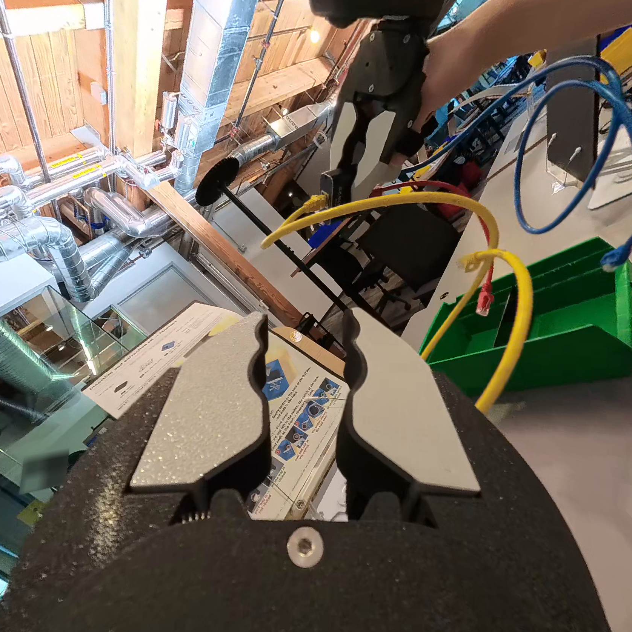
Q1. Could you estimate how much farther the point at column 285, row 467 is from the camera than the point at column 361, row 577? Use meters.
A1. 0.43 m

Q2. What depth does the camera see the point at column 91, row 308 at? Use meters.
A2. 3.56 m

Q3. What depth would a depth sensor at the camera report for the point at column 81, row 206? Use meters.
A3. 2.94 m

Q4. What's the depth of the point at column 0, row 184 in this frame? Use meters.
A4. 2.43 m

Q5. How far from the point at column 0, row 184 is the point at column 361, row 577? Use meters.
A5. 3.62 m

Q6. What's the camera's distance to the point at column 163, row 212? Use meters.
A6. 3.33 m

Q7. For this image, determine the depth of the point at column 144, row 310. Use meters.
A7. 3.94 m

